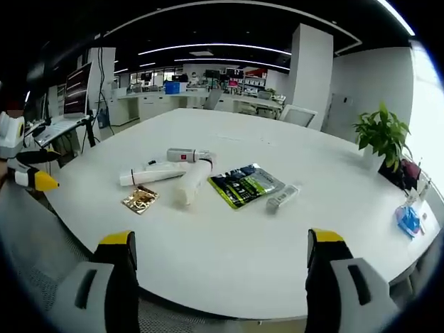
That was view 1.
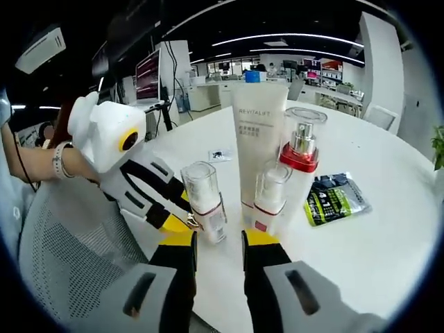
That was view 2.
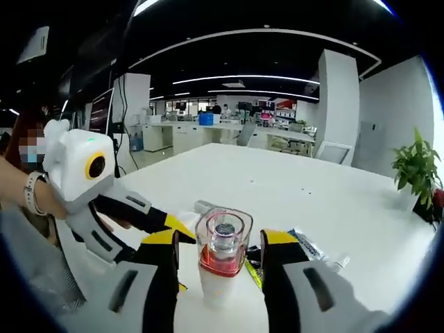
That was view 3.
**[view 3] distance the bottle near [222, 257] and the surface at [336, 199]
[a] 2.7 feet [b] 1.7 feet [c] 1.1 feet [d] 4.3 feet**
b

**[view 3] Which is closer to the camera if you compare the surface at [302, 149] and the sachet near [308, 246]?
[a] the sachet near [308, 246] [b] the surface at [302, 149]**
a

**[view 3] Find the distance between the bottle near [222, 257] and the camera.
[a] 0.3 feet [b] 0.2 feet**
a

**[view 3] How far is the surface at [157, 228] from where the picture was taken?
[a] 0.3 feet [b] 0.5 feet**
b

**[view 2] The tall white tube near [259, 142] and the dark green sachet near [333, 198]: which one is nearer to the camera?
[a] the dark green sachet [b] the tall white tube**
b

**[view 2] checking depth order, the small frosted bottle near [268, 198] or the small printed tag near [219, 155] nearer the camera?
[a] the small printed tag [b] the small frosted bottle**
b

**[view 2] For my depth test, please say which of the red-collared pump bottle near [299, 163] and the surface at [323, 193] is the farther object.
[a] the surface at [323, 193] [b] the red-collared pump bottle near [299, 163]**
a

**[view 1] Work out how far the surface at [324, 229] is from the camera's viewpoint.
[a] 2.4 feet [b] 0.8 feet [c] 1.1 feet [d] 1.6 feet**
b

